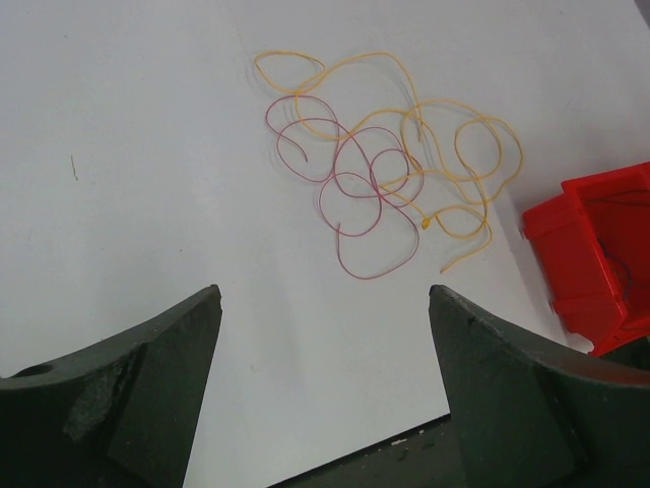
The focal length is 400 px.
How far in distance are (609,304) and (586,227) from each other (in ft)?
0.254

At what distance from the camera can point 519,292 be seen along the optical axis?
1.453 feet

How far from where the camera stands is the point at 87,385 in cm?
6.7

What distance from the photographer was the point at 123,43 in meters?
0.403

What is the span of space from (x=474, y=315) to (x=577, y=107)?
1.894 ft

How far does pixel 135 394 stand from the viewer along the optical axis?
84 millimetres

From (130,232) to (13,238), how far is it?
0.297 feet

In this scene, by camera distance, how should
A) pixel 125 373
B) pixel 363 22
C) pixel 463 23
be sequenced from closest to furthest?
pixel 125 373, pixel 363 22, pixel 463 23

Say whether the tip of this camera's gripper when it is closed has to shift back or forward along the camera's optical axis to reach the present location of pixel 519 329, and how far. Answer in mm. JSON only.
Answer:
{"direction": "back", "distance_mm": 49}

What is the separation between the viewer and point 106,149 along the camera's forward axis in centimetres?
37.0

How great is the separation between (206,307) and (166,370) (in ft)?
0.112

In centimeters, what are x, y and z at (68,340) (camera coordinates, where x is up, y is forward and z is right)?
(-7.6, 32.1, -21.2)

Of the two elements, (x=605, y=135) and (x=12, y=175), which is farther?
(x=605, y=135)

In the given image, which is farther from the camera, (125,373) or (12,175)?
(12,175)

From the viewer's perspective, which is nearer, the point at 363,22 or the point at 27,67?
the point at 27,67

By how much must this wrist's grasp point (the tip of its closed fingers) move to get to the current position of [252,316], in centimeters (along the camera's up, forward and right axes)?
(-4.6, 21.4, -6.8)

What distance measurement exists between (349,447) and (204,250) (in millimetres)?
222

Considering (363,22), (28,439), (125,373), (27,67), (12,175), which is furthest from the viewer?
(363,22)

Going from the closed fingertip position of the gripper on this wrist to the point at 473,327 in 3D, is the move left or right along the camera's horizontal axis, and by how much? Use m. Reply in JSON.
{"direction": "right", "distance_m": 0.040}

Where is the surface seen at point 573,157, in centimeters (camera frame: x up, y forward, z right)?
(11.9, 52.0, 32.4)

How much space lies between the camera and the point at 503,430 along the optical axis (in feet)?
0.288

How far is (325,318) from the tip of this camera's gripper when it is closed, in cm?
23.6

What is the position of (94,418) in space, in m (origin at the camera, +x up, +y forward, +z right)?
(-0.030, 0.069, -0.041)

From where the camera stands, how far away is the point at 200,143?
1.296 feet

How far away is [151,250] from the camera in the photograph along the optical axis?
1.169 feet

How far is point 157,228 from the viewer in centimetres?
36.3

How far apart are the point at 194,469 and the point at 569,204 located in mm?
424
